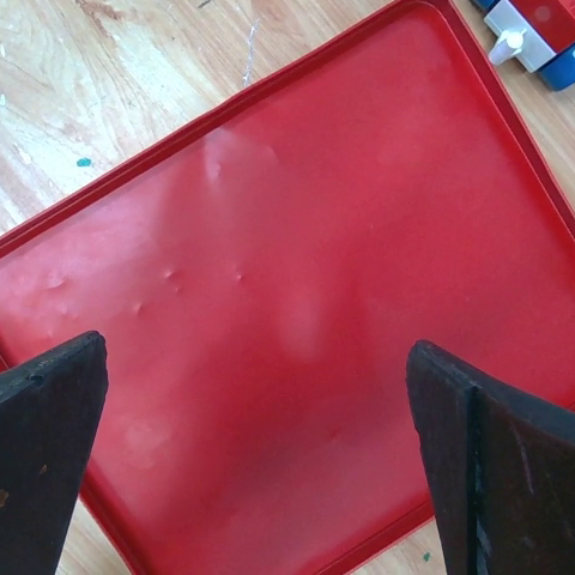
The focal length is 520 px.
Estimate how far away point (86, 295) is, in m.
0.221
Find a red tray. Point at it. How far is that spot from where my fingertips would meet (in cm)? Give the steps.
Where the fingertips would meet: at (255, 346), depth ≈ 14.9 cm
Red tray: at (343, 224), depth ≈ 22.8 cm
Forward = object depth − fingertip depth = 22.8 − 14.9 = 7.9 cm
Right of the fingertips ≈ 3.6 cm
Down from the fingertips ≈ -4.4 cm
Straight-line distance = √(forward² + right² + down²) = √(7.9² + 3.6² + (-4.4)²) = 9.7 cm
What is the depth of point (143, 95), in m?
0.223
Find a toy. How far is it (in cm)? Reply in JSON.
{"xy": [548, 32], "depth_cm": 20.3}
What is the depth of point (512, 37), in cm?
20.8
